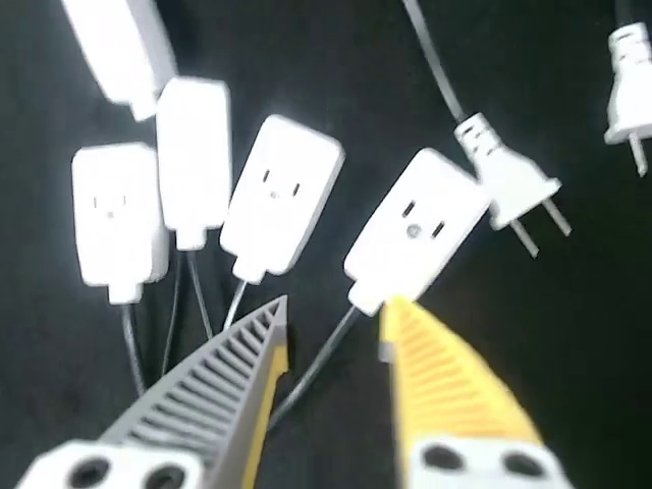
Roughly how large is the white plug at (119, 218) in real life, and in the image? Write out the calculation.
True size ≈ 5.9 cm
Edge pixels: (112, 146), (129, 303)
Size in pixels = √((129 − 112)² + (303 − 146)²) = 158 px
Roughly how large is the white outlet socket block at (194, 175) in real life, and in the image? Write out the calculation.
True size ≈ 6.1 cm
Edge pixels: (192, 78), (197, 249)
Size in pixels = √((197 − 192)² + (249 − 78)²) = 171 px
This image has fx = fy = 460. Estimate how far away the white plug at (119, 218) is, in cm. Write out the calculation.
Distance = focal length × true size / size in pixels = 460 × 5.9 / 158 = 17.2 cm
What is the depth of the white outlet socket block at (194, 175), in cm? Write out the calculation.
Distance = focal length × true size / size in pixels = 460 × 6.1 / 171 = 16.4 cm
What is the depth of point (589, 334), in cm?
16.7
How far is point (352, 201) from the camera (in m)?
0.179
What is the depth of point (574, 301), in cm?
16.8
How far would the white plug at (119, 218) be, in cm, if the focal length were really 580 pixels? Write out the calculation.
Distance = focal length × true size / size in pixels = 580 × 5.9 / 158 = 21.7 cm
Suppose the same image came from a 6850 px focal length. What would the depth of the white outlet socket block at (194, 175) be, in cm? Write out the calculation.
Distance = focal length × true size / size in pixels = 6850 × 6.1 / 171 = 244.4 cm
